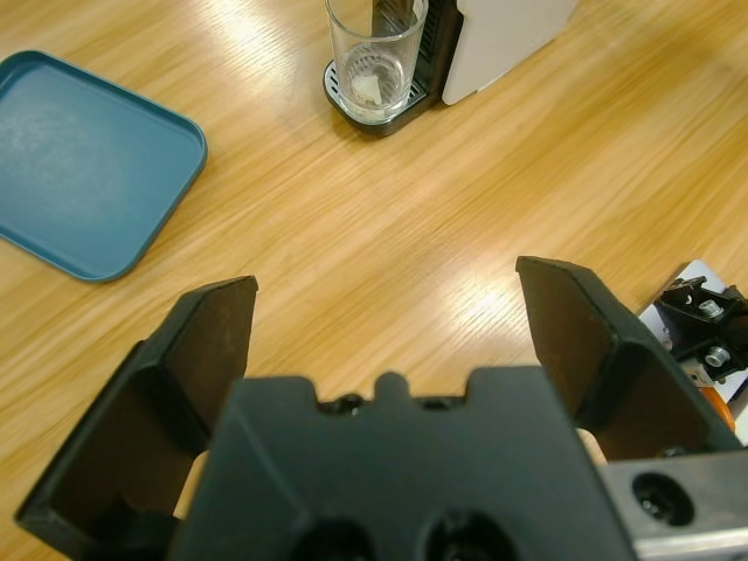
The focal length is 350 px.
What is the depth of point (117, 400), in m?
0.07
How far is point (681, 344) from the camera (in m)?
0.31
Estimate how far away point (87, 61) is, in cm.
33.5
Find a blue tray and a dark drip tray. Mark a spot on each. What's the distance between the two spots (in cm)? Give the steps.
Blue tray: pixel (81, 164), depth ≈ 31.2 cm
Dark drip tray: pixel (380, 126), depth ≈ 32.1 cm
Difference across the image ≈ 27.5 cm
Depth difference = 32.1 − 31.2 = 0.9 cm
Total distance = √(difference across the image² + depth difference²) = √(27.5² + 0.9²) = 27.5 cm
